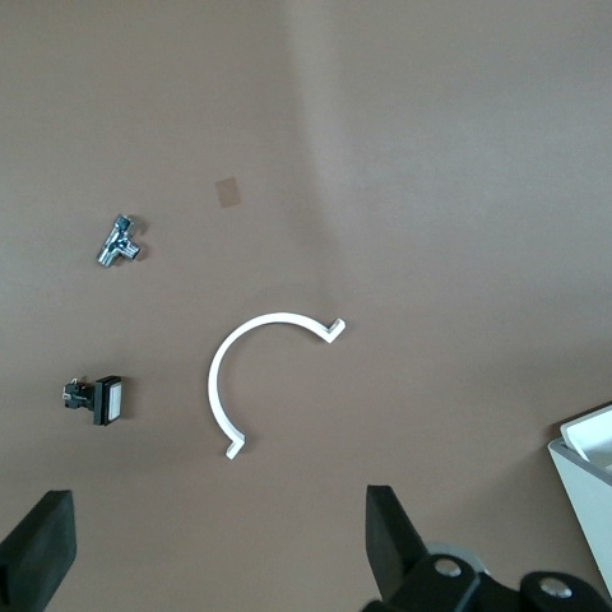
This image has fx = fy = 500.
Q1. Determine the axial distance between the fingertips and the white curved clip at pixel (328, 334).
A) 38.1 centimeters B) 23.6 centimeters C) 14.6 centimeters D) 9.0 centimeters
A1. A

Q2. Do you need to move left to be aligned with the white curved clip at pixel (328, 334)?
A) No B) Yes
A2. A

Q3. In the end effector frame, what up/down move lines me up with the white curved clip at pixel (328, 334)?
A3. up: 0.4 centimeters

